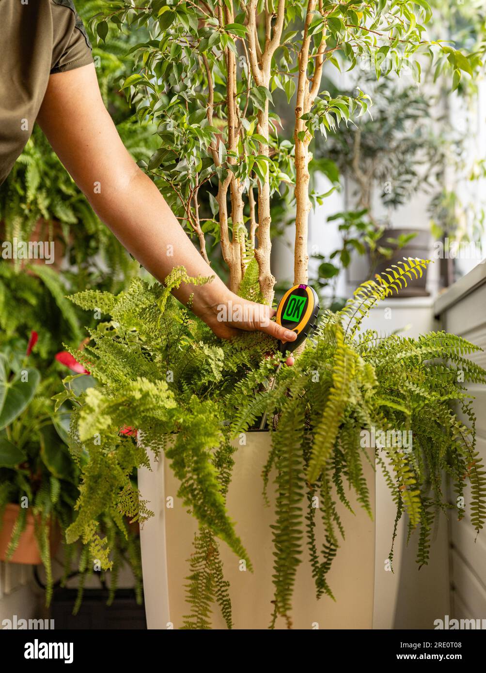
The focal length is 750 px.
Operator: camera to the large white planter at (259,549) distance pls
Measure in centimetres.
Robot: The large white planter at (259,549) sits 103.8 centimeters from the camera.
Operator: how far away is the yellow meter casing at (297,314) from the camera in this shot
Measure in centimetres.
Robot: From where the picture was taken, the yellow meter casing at (297,314) is about 115.2 centimeters away.
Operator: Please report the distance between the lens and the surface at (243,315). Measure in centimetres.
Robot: The distance between the camera and the surface at (243,315) comes out to 115.3 centimeters.
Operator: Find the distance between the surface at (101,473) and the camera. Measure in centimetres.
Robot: As far as I can tell, the surface at (101,473) is 98.2 centimeters from the camera.
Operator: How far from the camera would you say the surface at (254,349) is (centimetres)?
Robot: The range from the camera to the surface at (254,349) is 116.3 centimeters.
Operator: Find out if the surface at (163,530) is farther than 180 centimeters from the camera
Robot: No.
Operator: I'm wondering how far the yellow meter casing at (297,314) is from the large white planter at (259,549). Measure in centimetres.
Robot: The Euclidean distance from the large white planter at (259,549) to the yellow meter casing at (297,314) measures 35.4 centimeters.
